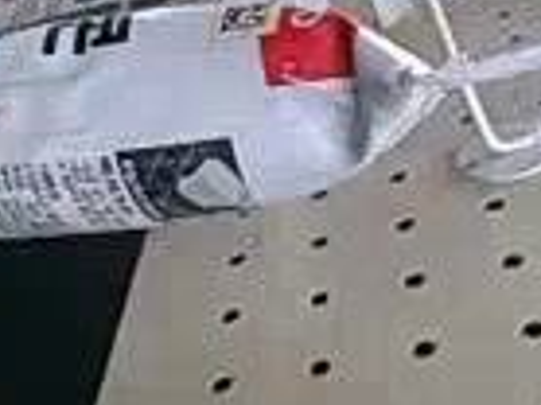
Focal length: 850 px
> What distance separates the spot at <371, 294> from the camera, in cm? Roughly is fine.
26 cm.
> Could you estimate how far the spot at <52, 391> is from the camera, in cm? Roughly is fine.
26 cm.
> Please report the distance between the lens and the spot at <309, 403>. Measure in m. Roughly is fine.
0.23 m.
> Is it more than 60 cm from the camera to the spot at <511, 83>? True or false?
False.
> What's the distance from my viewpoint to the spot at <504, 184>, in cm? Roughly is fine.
28 cm.
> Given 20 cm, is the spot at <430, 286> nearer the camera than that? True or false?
False.
